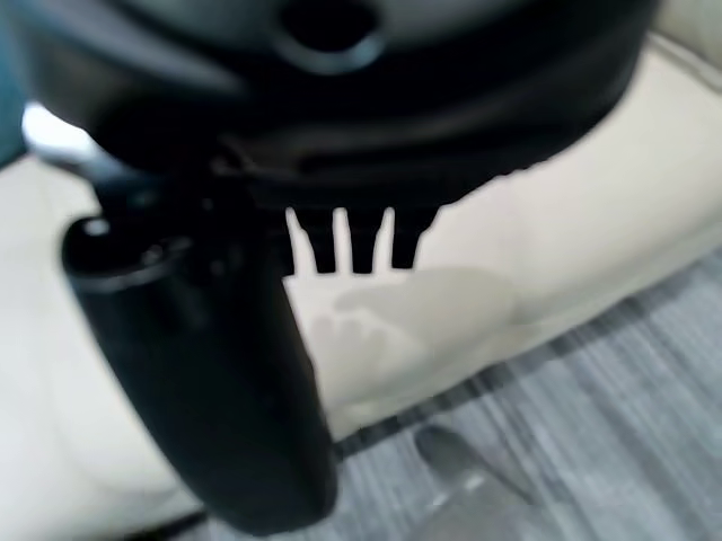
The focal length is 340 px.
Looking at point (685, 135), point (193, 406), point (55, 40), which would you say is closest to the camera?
point (55, 40)

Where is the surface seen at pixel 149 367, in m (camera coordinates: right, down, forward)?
(-0.038, 0.016, 0.062)

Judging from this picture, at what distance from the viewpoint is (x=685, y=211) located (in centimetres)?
25.7

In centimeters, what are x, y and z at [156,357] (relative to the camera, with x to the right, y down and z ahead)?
(-3.6, 1.4, 6.1)

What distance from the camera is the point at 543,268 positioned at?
24.7 cm

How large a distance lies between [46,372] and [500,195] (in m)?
0.402

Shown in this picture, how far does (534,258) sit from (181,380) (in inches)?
9.51

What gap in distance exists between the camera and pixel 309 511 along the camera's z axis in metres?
0.090

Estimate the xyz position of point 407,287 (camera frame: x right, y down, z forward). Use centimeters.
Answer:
(3.5, 0.4, 24.1)

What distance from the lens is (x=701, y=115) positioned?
9.10 inches

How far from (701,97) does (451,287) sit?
8.58 inches

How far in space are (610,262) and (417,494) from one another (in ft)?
1.505

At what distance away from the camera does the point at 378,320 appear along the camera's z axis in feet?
0.792

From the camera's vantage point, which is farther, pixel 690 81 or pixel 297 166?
pixel 690 81

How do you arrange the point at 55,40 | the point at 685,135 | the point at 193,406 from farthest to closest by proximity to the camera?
the point at 685,135
the point at 193,406
the point at 55,40

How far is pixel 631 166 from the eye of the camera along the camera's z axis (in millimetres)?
236

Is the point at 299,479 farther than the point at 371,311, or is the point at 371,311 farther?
the point at 371,311

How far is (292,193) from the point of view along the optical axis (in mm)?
64

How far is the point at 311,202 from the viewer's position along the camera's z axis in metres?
0.066

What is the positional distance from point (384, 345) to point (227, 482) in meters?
0.172

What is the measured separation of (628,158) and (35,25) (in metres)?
0.304

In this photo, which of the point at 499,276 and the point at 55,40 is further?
the point at 499,276

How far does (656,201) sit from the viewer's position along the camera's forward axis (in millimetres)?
246
